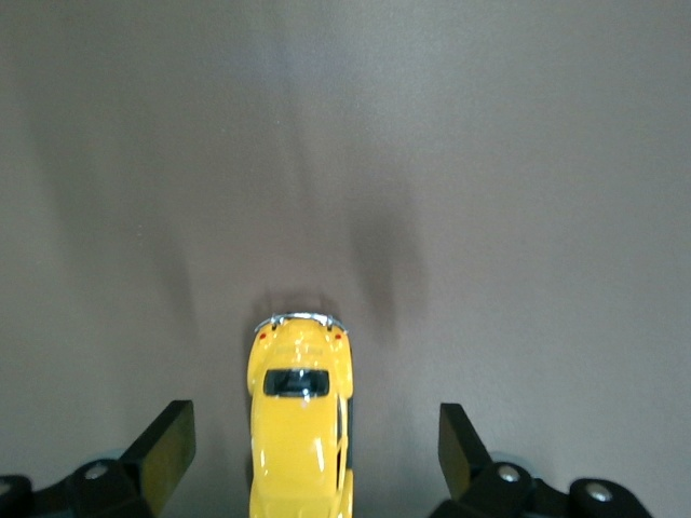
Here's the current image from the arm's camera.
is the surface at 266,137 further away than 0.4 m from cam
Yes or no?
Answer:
no
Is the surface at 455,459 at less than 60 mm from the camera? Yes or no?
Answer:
no
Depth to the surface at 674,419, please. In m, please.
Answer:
Looks like 0.201 m.
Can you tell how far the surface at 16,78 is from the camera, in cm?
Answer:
17.9 cm, roughly.
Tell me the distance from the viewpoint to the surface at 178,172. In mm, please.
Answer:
Approximately 184 mm.
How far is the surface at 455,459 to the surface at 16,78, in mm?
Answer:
About 230 mm apart.
